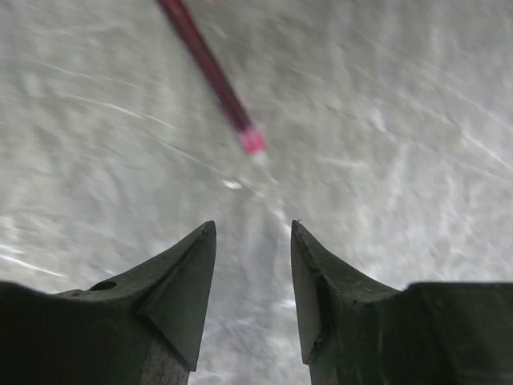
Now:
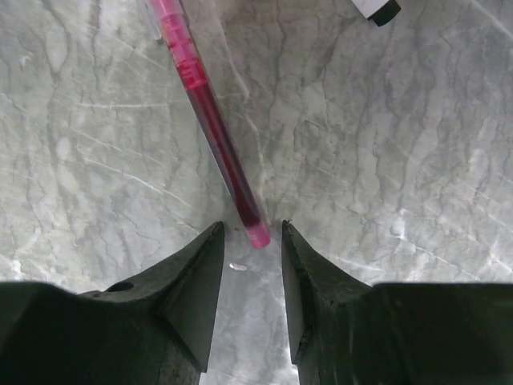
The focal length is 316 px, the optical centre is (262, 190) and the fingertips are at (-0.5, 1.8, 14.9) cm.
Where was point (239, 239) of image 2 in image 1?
[229, 155]
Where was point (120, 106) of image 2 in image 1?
[84, 30]
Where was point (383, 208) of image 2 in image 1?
[359, 101]
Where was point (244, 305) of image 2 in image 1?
[245, 225]
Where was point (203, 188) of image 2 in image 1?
[184, 106]
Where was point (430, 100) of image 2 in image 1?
out of view
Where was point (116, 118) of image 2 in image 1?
[82, 44]
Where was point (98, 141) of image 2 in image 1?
[68, 72]
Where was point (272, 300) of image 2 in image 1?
[271, 215]
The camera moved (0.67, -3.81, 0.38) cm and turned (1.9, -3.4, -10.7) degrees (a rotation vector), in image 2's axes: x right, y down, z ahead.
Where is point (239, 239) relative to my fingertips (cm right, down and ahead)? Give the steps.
Match in image 1: (229, 155)
Lens distortion: small
With the camera's turn undone = (229, 155) rotated by (-1.9, 3.4, 10.7) degrees = (254, 162)
Shift in y = 162 - 239 = -77 px
Pixels from centre = 162 - 190 = -28 px
Depth = (focal length * move down - pixels from centre * move ahead) / shift = (316 * (-3.81) - (-28) * 0.38) / (-77) = (-1203.96 - (-10.64)) / (-77) = -1193.32 / (-77) = 15.5 cm
Right of the camera = (x - centre x) * depth / focal length = (239 - 262) * 15.5 / 316 = -1.1 cm
Down from the camera = (y - centre y) * depth / focal length = (239 - 190) * 15.5 / 316 = 2.4 cm
Offset = (right, down, depth) - fingertips = (-1.1, 2.4, 15.5) - (-0.5, 1.8, 14.9) = (-0.6, 0.6, 0.6) cm
Between the fingers? yes
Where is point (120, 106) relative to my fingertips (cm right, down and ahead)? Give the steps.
Match in image 1: (84, 30)
Lens distortion: small
With the camera's turn undone = (84, 30) rotated by (-1.9, 3.4, 10.7) degrees = (141, 20)
Shift in y = 20 - 106 = -86 px
Pixels from centre = 20 - 190 = -170 px
Depth = (focal length * move down - pixels from centre * move ahead) / shift = (316 * (-3.81) - (-170) * 0.38) / (-86) = (-1203.96 - (-64.6)) / (-86) = -1139.36 / (-86) = 13.2 cm
Right of the camera = (x - centre x) * depth / focal length = (120 - 262) * 13.2 / 316 = -5.9 cm
Down from the camera = (y - centre y) * depth / focal length = (106 - 190) * 13.2 / 316 = -3.5 cm
Offset = (right, down, depth) - fingertips = (-5.9, -3.5, 13.2) - (-0.5, 1.8, 14.9) = (-5.4, -5.3, -1.7) cm
Between the fingers? no
